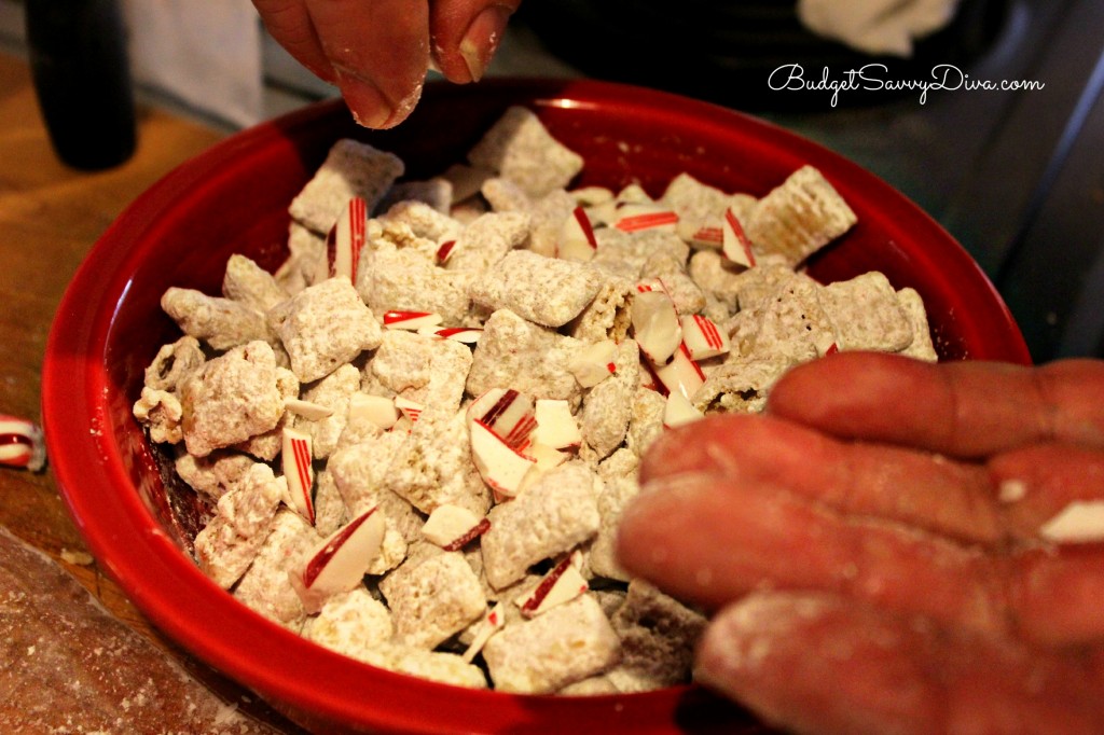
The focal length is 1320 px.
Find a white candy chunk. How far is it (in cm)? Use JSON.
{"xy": [339, 560], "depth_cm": 23.8}
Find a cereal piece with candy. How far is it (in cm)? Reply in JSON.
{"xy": [553, 649], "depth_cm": 22.8}
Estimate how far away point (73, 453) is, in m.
0.240
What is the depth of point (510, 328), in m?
0.265
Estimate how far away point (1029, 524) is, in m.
0.211
